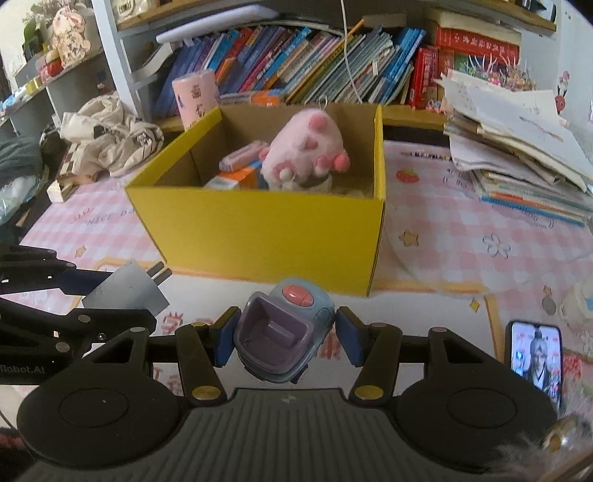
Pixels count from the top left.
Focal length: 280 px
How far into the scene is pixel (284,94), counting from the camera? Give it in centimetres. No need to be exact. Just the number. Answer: 53
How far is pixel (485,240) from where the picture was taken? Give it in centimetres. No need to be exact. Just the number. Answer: 29
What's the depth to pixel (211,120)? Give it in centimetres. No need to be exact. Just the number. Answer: 36
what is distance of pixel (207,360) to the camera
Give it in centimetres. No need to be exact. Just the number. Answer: 7
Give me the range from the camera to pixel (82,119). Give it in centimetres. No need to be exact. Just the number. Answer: 46
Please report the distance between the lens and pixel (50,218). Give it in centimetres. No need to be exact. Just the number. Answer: 47
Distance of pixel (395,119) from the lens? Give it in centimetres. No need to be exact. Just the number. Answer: 47
